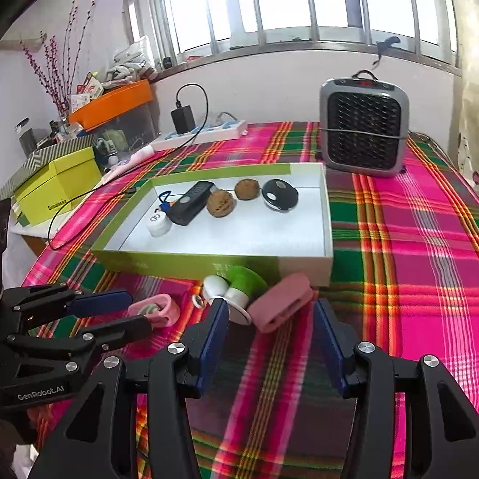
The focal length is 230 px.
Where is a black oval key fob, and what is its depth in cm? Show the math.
Pixel: (279, 195)
Edges: (264, 185), (295, 205)
Size in pixels = sqrt((295 - 264)**2 + (205 - 185)**2) = 37 px
Real size ~ 4.0 cm
Depth = focal length * real size / size in pixels = 230 * 4.0 / 37 = 24.9 cm
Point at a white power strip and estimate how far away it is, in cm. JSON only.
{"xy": [230, 130], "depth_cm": 43.7}
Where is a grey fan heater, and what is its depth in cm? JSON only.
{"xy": [365, 114], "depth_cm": 22.0}
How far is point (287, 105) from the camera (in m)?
0.53
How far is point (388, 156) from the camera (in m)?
0.24
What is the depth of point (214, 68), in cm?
47.8
